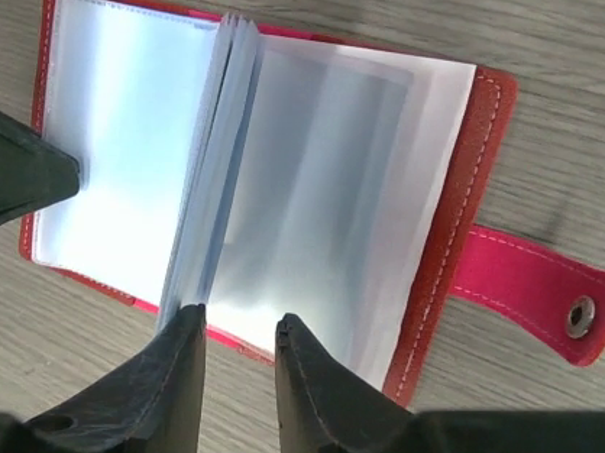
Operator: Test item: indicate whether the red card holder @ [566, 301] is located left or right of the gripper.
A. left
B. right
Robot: B.
